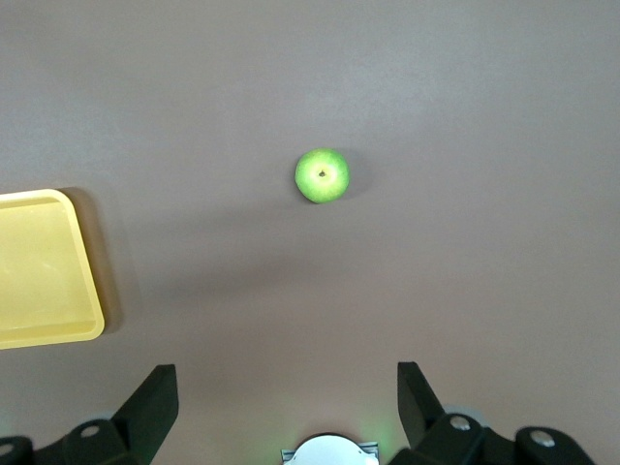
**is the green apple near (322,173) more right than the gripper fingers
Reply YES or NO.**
YES

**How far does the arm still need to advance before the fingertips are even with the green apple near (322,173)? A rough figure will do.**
approximately 38 cm

